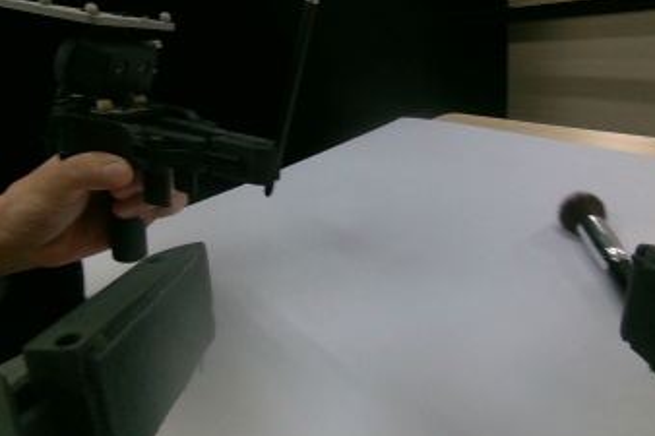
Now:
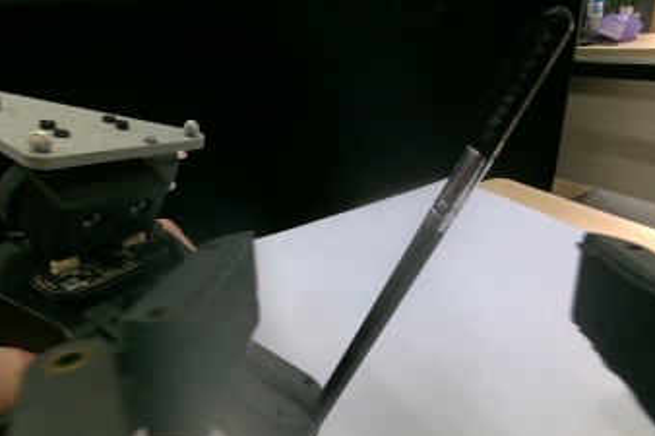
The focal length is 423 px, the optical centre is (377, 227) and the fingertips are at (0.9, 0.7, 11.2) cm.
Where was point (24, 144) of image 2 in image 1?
[81, 11]
